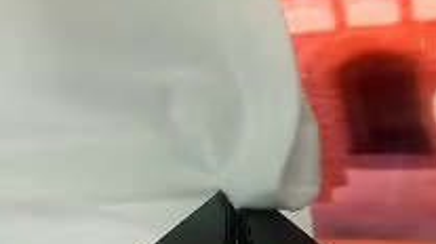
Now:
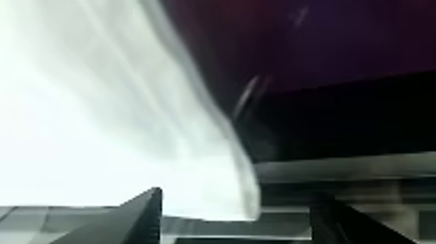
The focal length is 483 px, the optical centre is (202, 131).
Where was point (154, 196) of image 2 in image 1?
on the gripper
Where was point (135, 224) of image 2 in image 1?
on the gripper
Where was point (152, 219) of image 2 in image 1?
on the gripper
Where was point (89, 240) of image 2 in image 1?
on the gripper
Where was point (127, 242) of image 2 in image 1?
on the gripper
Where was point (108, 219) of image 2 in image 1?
on the gripper
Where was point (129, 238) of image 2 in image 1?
on the gripper
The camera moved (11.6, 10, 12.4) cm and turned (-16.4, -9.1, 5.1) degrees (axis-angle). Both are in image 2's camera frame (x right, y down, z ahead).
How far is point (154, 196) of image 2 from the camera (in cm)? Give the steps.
Same point in image 1: it moves with the camera, so can't triangulate
Depth ≈ 16.0 cm
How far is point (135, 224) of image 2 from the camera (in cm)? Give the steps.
Same point in image 1: it moves with the camera, so can't triangulate
Depth ≈ 13.5 cm
